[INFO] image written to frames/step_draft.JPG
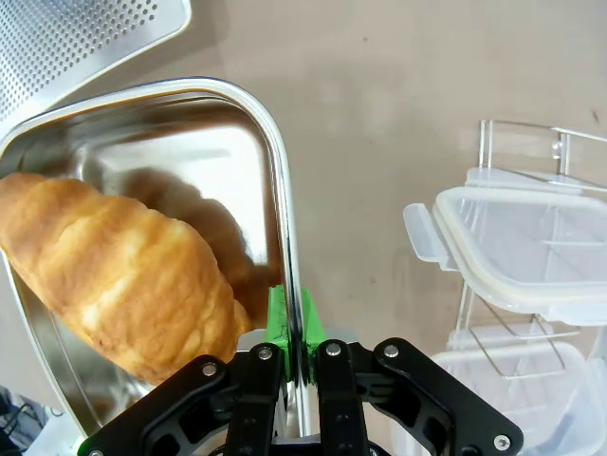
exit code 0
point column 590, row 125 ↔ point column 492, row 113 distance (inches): 4.7
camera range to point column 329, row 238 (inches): 11.7
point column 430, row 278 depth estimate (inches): 11.7
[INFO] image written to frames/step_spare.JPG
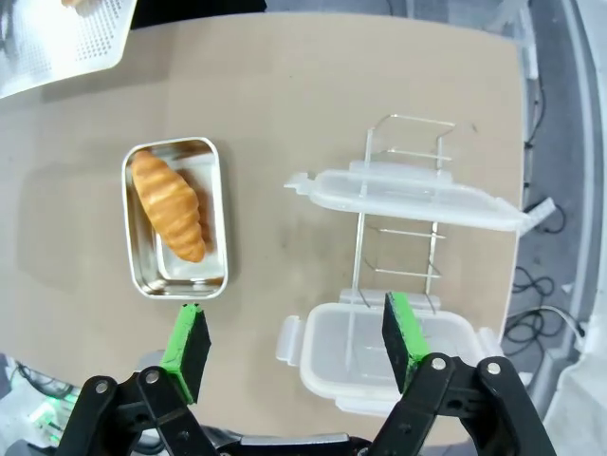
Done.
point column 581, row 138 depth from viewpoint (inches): 47.4
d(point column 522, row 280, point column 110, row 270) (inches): 58.8
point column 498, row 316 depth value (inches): 16.0
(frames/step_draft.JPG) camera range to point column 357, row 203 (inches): 11.3
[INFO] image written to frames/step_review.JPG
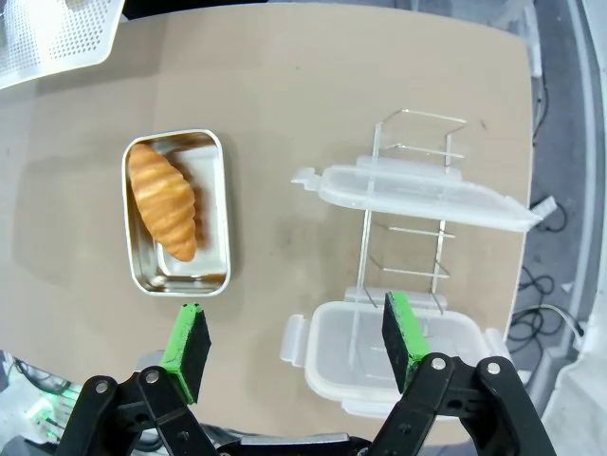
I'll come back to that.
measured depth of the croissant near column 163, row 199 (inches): 14.4
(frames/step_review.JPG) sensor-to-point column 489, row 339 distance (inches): 13.5
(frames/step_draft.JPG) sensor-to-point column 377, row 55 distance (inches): 10.1
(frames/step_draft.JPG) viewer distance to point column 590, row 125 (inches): 9.6
